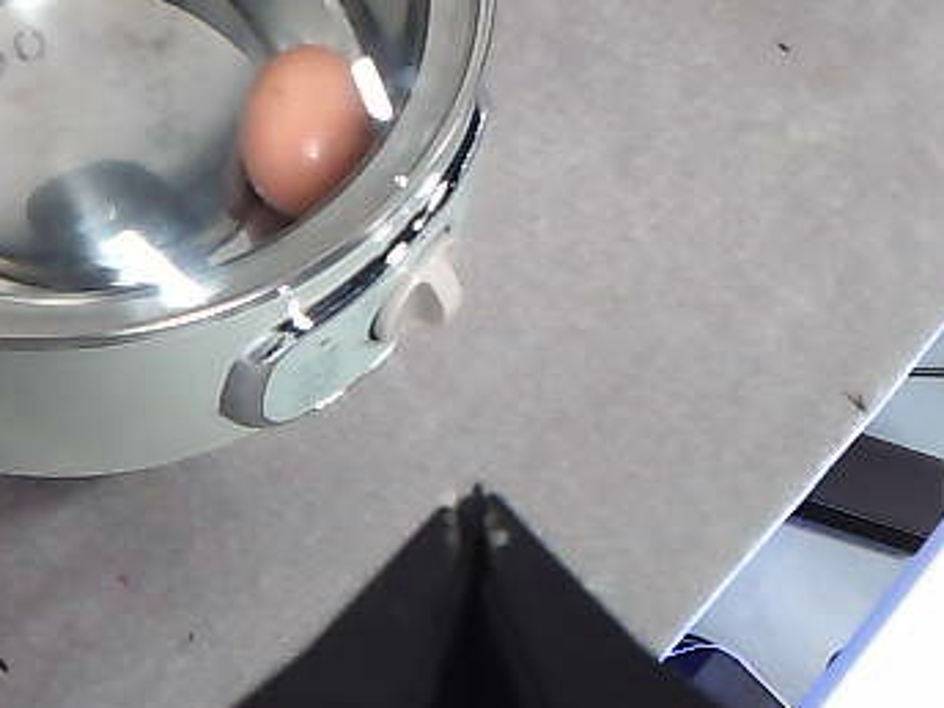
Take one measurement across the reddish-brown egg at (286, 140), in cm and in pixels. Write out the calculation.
Actual size ≈ 4.6 cm
Edges: (251, 176), (352, 75)
Size in pixels = √((352 - 251)² + (176 - 75)²) = 143 px
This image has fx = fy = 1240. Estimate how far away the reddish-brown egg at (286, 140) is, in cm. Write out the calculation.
Distance from the camera = focal length · actual size / size in pixels = 1240 · 4.6 / 143 = 39.9 cm
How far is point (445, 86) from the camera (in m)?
0.35
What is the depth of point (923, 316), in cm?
51.0
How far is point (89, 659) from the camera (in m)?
0.40
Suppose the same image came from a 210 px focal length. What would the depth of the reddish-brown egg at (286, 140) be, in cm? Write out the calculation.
Distance from the camera = focal length · actual size / size in pixels = 210 · 4.6 / 143 = 6.8 cm
